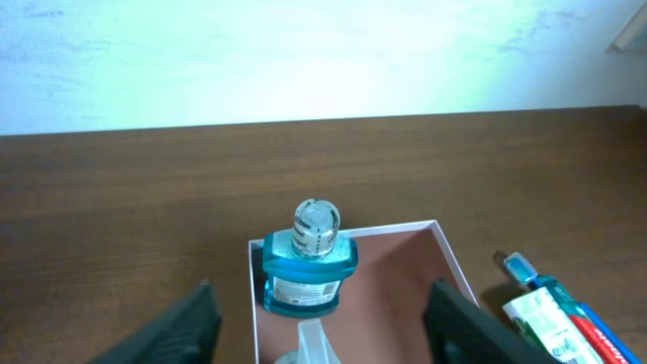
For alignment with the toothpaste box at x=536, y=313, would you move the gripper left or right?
Right.
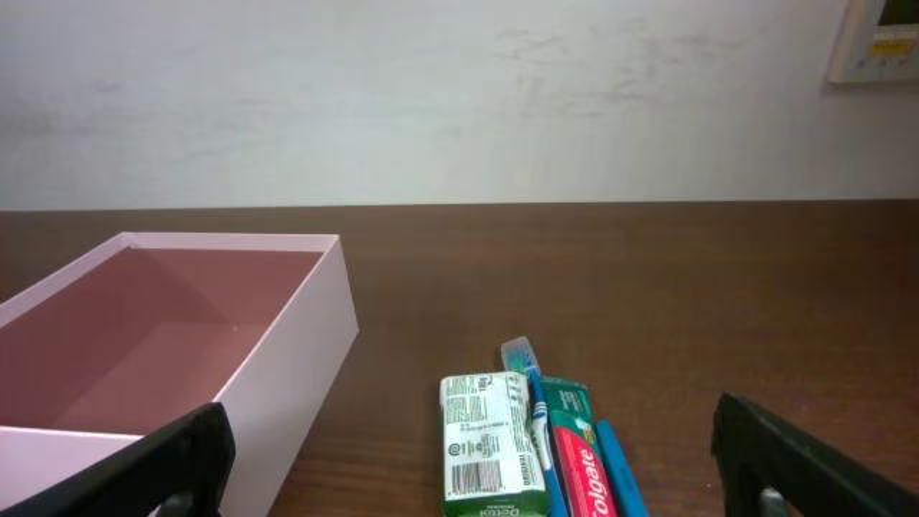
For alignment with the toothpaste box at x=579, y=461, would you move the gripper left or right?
Right.
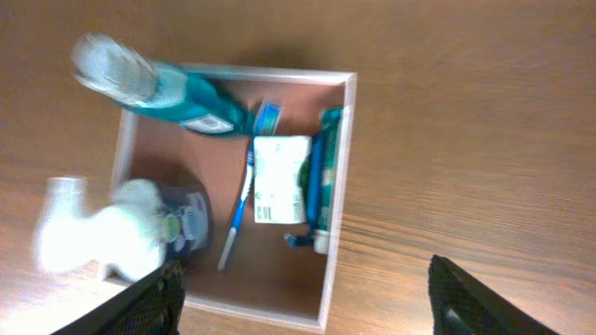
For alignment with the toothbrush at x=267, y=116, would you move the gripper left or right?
Left.
